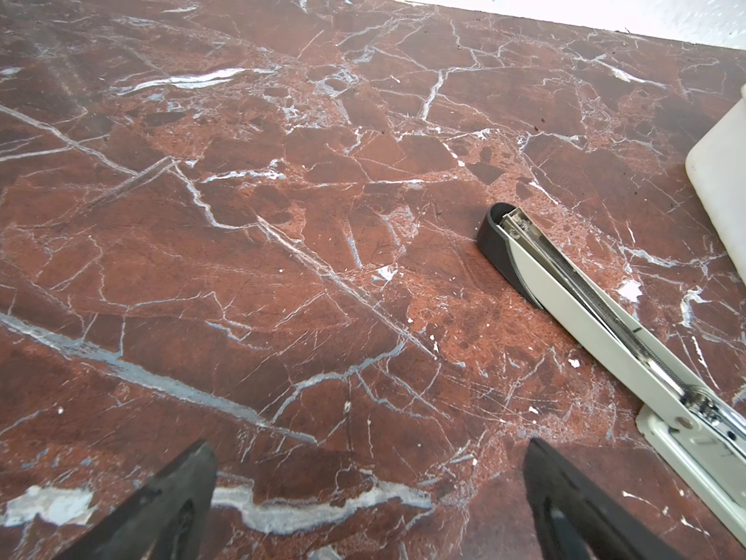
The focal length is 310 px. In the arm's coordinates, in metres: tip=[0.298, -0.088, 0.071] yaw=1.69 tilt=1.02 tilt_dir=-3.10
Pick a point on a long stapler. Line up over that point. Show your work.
Long stapler: pixel (601, 311)
Where the gripper would land: (347, 469)
Error right in the image ≈ 0.139 m
Error up in the image ≈ 0.071 m
Image right, in the arm's axes = (cos(yaw), sin(yaw)) = (cos(1.69), sin(1.69)) = (-0.119, 0.993)
Image up, in the arm's axes = (-sin(yaw), cos(yaw)) = (-0.993, -0.119)
Move = error right × image right + error up × image up = 0.139 × (-0.119, 0.993) + 0.071 × (-0.993, -0.119) = (-0.087, 0.130) m
Target = tip + move = (0.298, -0.088) + (-0.087, 0.130) = (0.211, 0.042) m
Distance to move = √((-0.087)² + 0.130²) = 0.156 m
Lined up already (within 0.02 m)? 0.156 ≥ 0.02, so no
